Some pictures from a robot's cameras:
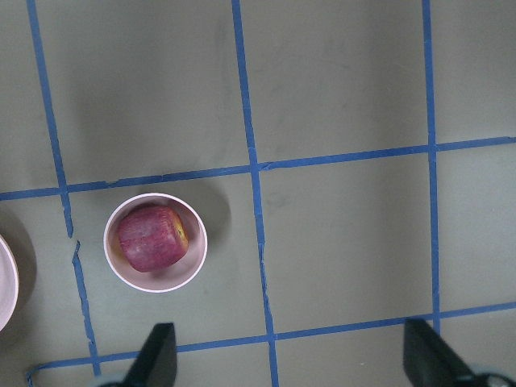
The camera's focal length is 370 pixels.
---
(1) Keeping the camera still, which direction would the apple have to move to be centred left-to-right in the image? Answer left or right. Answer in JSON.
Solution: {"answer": "right"}
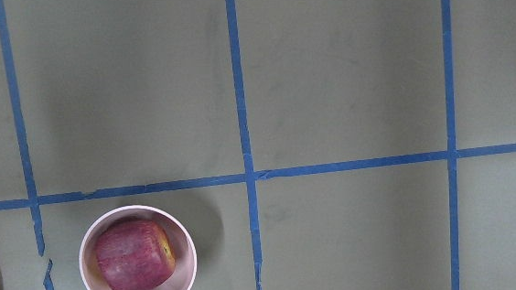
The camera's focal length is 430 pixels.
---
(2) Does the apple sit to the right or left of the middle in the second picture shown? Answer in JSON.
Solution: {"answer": "left"}
